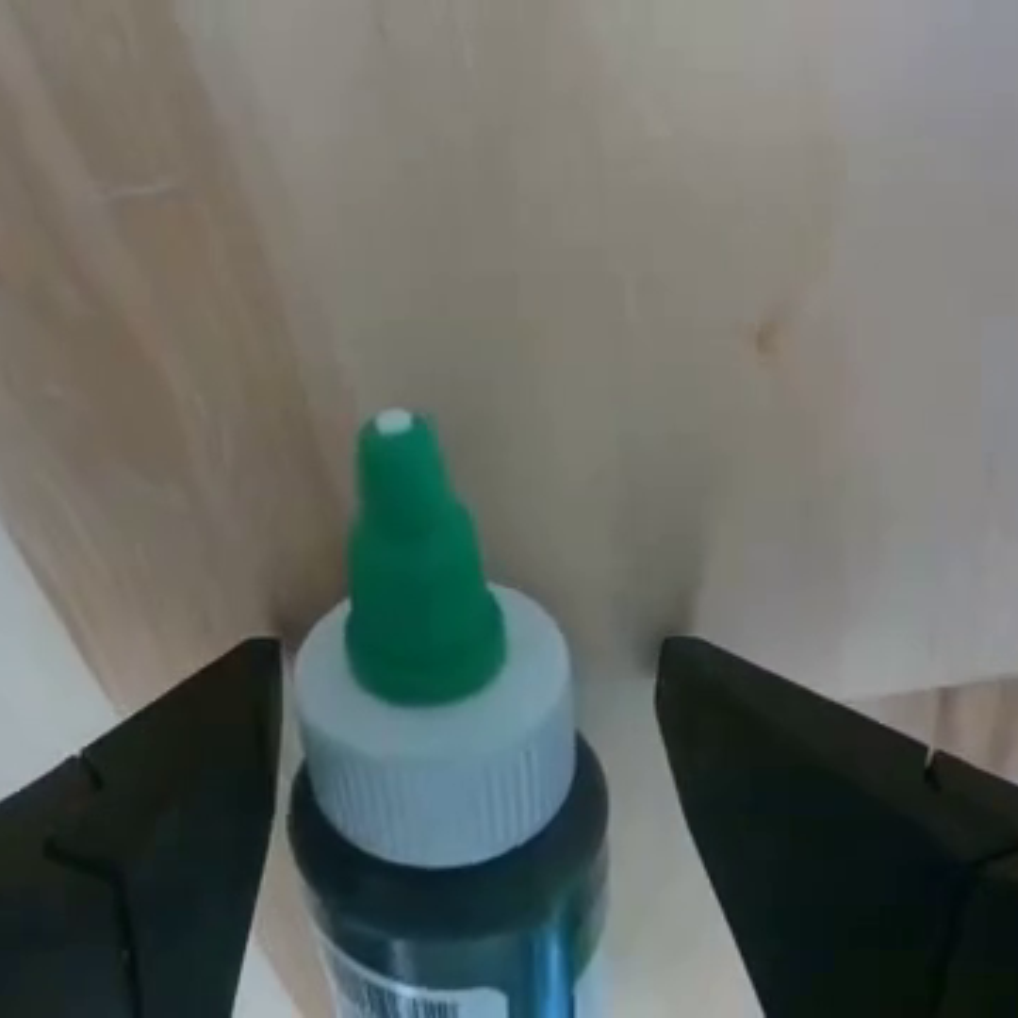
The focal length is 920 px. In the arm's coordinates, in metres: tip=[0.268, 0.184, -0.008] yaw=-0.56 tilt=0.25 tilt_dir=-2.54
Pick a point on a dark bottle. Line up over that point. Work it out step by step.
Dark bottle: pixel (439, 824)
Where the gripper would land: (472, 670)
Gap right in the image ≈ -0.003 m
Gap up in the image ≈ 0.005 m (measured in the arm's xy plane; from this camera angle, the point appears below the landing spot)
Image right, in the arm's axes = (cos(yaw), sin(yaw)) = (cos(-0.56), sin(-0.56)) = (0.847, -0.531)
Image up, in the arm's axes = (-sin(yaw), cos(yaw)) = (0.531, 0.847)
Move = gap right × image right + gap up × image up = -0.003 × (0.847, -0.531) + 0.005 × (0.531, 0.847) = (0.000, 0.006) m
New position = tip + move = (0.268, 0.184) + (0.000, 0.006) = (0.268, 0.190) m
Length of the move = √(0.000² + 0.006²) = 0.006 m
Lined up already (within 0.02 m)? 0.006 < 0.02, so yes
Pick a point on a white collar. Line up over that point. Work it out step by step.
White collar: pixel (326, 722)
Where the gripper would land: (472, 670)
Gap right in the image ≈ -0.014 m
Gap up in the image ≈ 0.011 m (measured in the arm's xy plane; from this camera angle, the point appears below the landing spot)
Image right, in the arm's axes = (cos(yaw), sin(yaw)) = (cos(-0.56), sin(-0.56)) = (0.847, -0.531)
Image up, in the arm's axes = (-sin(yaw), cos(yaw)) = (0.531, 0.847)
Move = gap right × image right + gap up × image up = -0.014 × (0.847, -0.531) + 0.011 × (0.531, 0.847) = (-0.006, 0.017) m
New position = tip + move = (0.268, 0.184) + (-0.006, 0.017) = (0.262, 0.201) m
Length of the move = √((-0.006)² + 0.017²) = 0.018 m
Lined up already (within 0.02 m)? 0.018 < 0.02, so yes
